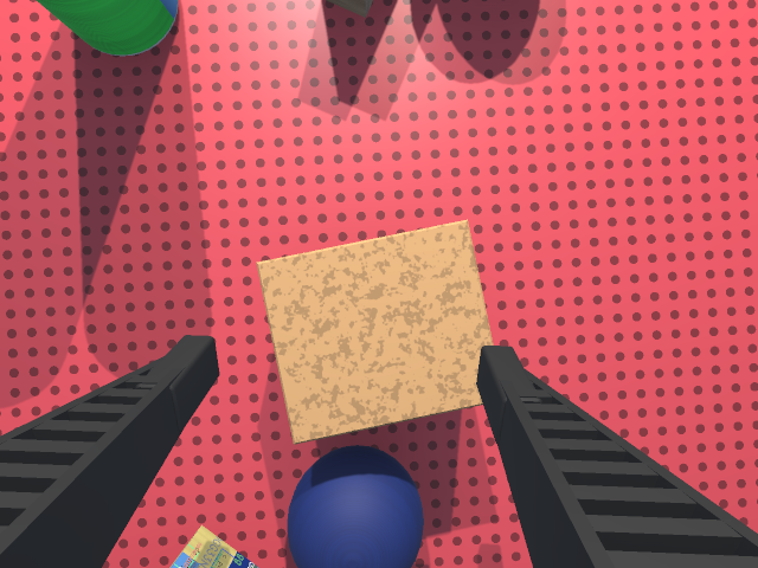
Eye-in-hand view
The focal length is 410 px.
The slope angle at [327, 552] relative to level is 22 degrees.
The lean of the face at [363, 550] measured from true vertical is 80 degrees.
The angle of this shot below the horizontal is 89 degrees.
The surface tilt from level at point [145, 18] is 90 degrees.
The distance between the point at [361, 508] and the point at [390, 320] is 3 inches.
